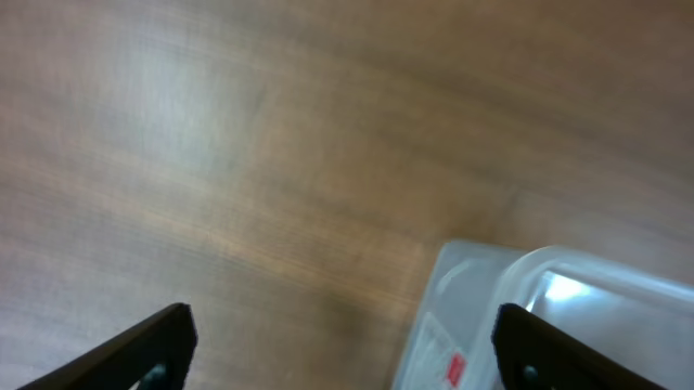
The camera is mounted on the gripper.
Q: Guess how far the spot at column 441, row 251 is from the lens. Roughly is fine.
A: 0.22m.
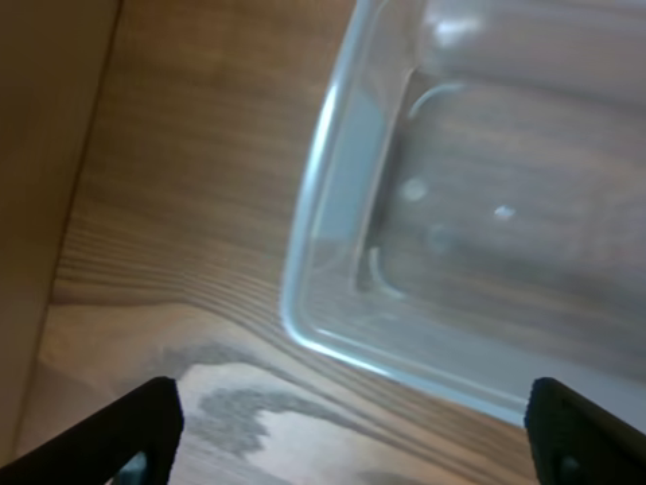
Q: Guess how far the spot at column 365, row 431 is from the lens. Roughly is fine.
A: 0.31m.
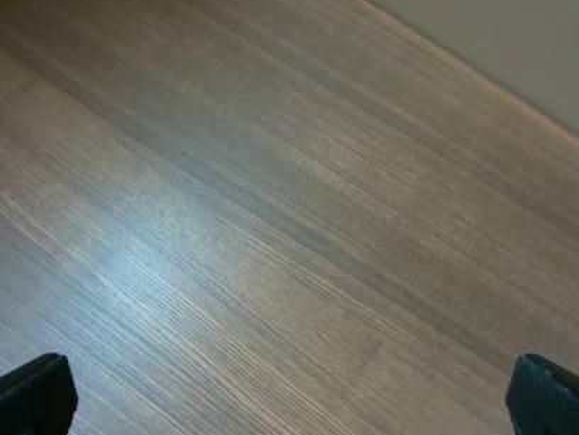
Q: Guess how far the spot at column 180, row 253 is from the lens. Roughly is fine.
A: 0.36m.
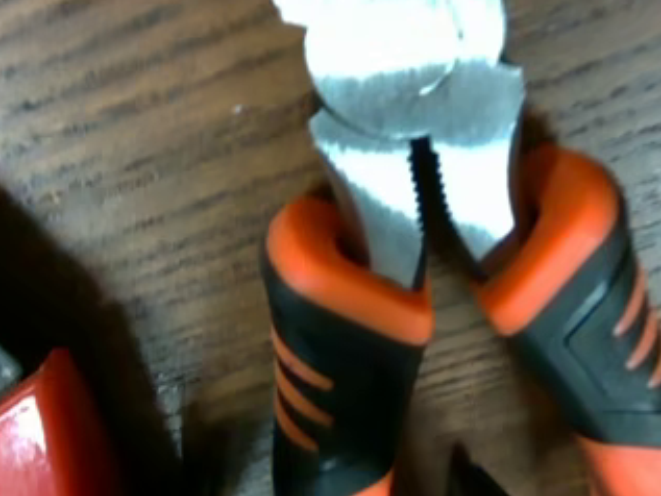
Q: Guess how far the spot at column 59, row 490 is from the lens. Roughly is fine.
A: 0.07m.
